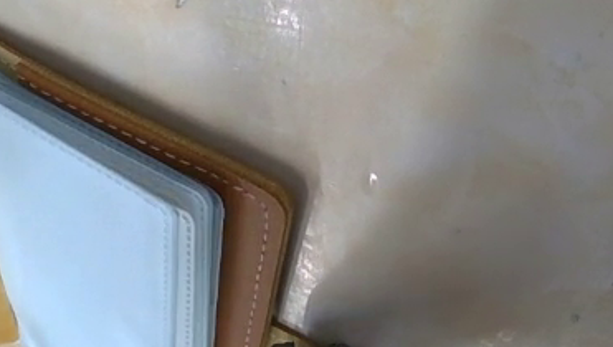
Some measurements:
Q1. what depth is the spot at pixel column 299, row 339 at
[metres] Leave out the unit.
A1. 0.147

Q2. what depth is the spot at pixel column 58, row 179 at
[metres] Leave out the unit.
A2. 0.138

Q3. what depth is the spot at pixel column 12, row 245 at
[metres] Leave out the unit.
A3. 0.163

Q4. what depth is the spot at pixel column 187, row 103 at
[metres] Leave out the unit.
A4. 0.128

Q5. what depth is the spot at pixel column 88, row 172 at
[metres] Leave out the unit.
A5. 0.132

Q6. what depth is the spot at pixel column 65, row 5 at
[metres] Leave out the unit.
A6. 0.130

